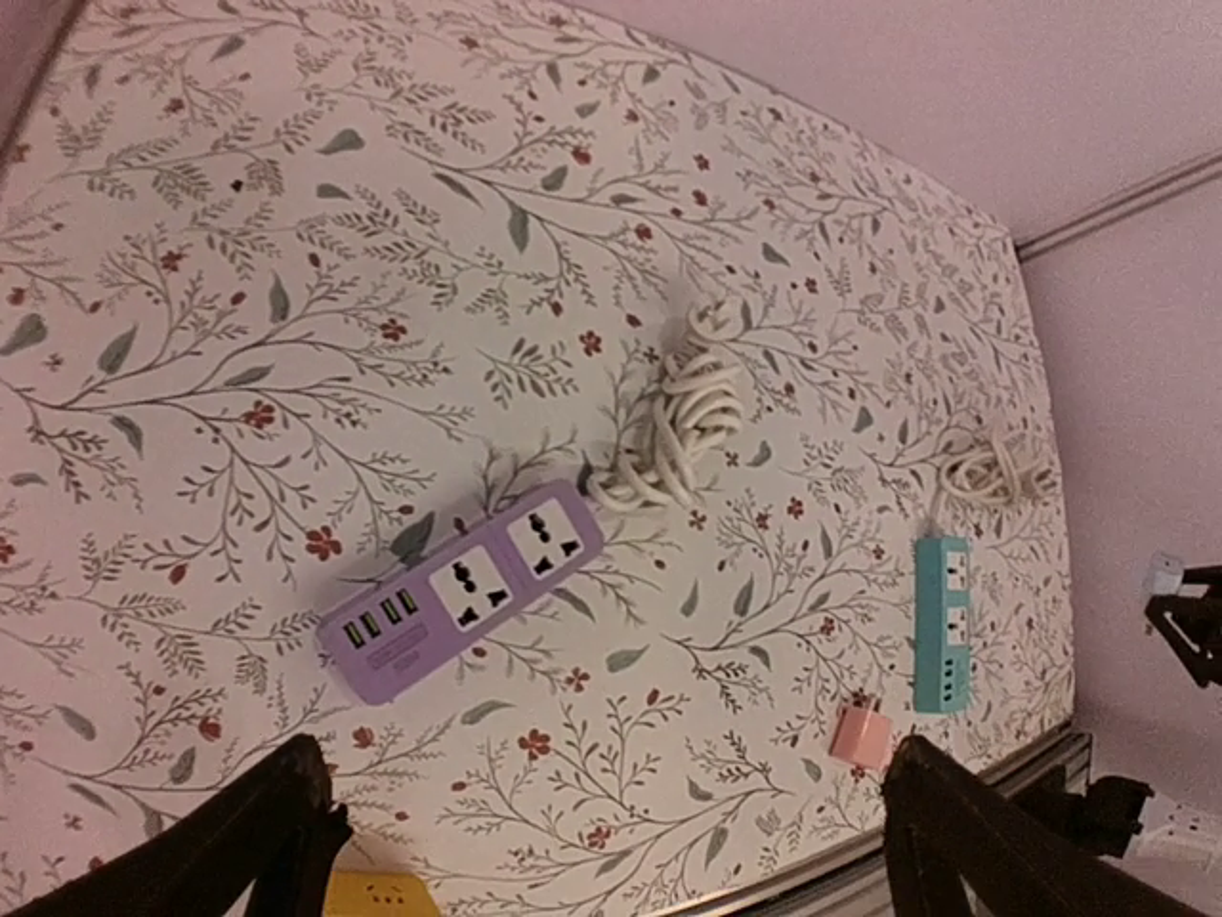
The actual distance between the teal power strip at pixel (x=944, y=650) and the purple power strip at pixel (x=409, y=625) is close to 17 inches.
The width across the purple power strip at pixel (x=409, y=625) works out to 2 inches.
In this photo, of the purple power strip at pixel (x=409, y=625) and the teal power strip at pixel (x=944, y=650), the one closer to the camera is the purple power strip.
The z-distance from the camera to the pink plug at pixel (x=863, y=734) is 17 inches.
